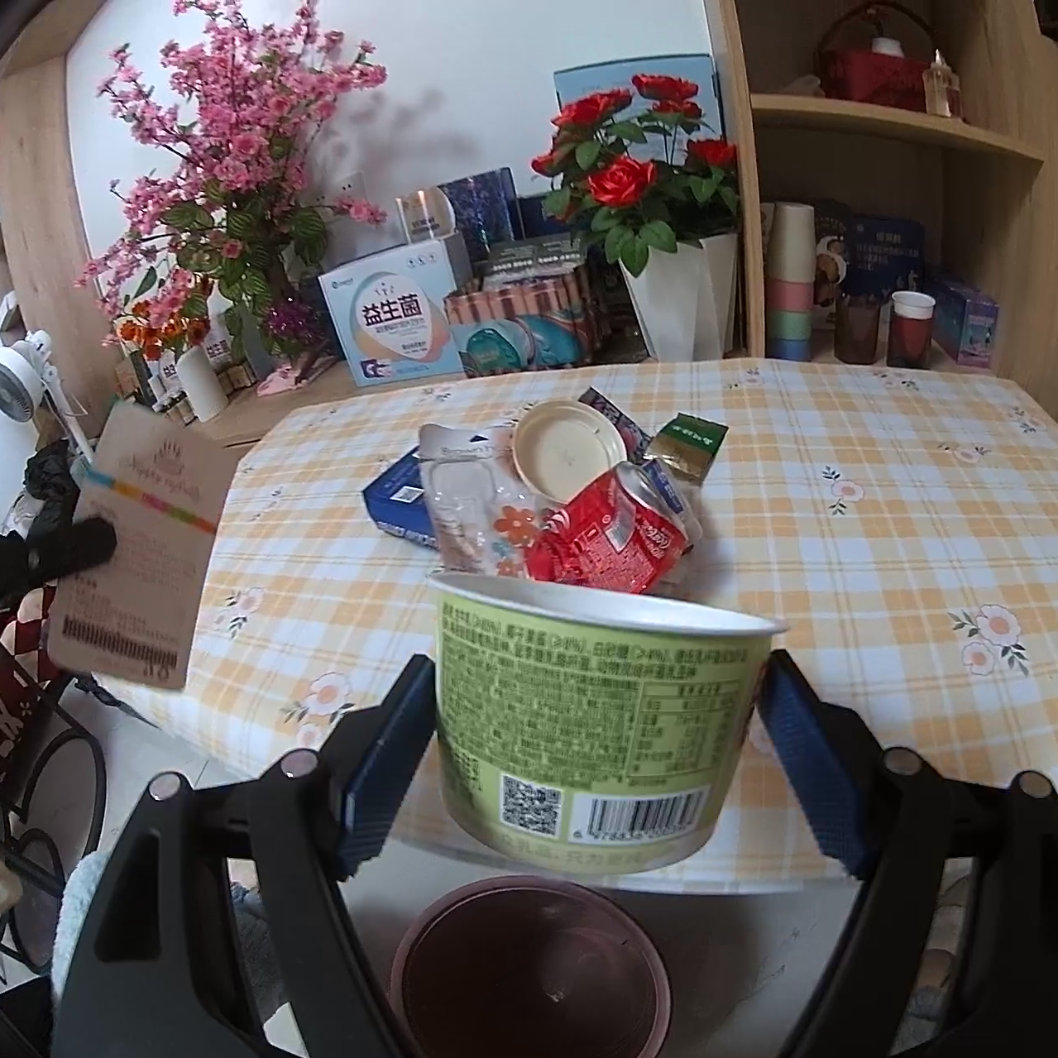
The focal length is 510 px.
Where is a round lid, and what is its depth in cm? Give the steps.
Pixel: (566, 446)
Endpoints: (522, 476), (602, 415)
Size in the image = sqrt((602 - 522)^2 + (476 - 415)^2) = 101 px
Physical size ≈ 8.4 cm
Depth = focal length * physical size / size in the image = 510 * 8.4 / 101 = 42.4 cm
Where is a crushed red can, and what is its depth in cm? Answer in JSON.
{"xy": [616, 535], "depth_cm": 32.2}
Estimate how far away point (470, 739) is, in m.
0.089
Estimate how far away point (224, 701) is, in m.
0.316
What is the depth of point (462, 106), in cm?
72.3
